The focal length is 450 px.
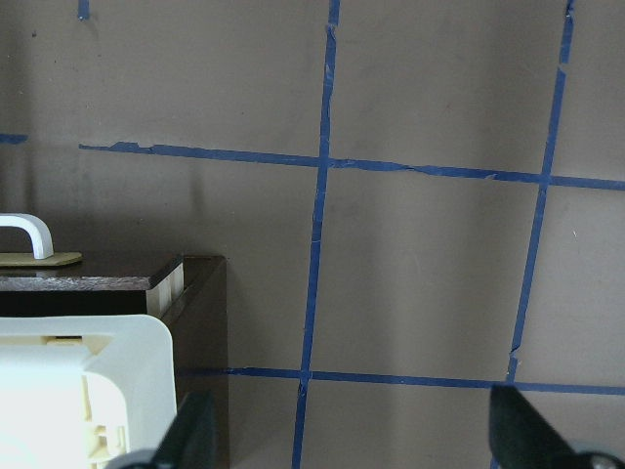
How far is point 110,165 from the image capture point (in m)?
0.47

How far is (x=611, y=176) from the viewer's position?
1.587 feet

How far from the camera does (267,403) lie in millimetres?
522

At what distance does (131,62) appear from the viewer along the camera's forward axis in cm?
45.0

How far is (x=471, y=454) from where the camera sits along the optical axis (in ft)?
1.77

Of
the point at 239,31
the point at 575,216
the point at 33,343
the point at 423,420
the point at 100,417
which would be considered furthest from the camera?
the point at 423,420

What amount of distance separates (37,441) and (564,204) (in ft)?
1.65

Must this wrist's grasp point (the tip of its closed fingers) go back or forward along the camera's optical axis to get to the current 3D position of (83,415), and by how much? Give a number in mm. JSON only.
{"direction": "forward", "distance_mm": 48}

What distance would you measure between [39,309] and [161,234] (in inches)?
7.09

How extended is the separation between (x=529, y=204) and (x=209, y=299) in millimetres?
346

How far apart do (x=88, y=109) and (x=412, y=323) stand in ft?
1.34

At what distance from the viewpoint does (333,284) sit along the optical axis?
1.633 feet

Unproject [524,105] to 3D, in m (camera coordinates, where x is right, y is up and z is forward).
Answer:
(0.217, 0.134, 0.467)

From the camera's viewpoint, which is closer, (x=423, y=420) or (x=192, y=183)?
(x=192, y=183)

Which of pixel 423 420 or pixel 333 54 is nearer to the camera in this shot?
pixel 333 54

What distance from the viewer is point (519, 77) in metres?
0.46

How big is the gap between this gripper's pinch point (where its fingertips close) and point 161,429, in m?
0.14

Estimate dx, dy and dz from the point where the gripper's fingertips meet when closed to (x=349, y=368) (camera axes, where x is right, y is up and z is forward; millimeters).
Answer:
(28, -95, 357)

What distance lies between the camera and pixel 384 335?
20.09 inches

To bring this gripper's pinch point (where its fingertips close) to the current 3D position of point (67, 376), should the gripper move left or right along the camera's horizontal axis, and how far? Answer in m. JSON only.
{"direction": "left", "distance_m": 0.126}

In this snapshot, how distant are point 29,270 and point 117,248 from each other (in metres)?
0.15

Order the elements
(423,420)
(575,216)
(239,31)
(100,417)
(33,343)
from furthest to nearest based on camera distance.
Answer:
(423,420)
(575,216)
(239,31)
(33,343)
(100,417)

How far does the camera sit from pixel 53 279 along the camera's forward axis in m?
0.31

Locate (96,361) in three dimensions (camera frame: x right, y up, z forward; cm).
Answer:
(-10.3, -6.0, 21.4)

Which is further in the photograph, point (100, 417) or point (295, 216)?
point (295, 216)

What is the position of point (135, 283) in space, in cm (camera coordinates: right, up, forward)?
(-12.1, -3.3, 30.7)

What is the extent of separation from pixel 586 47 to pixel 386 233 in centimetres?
27.6
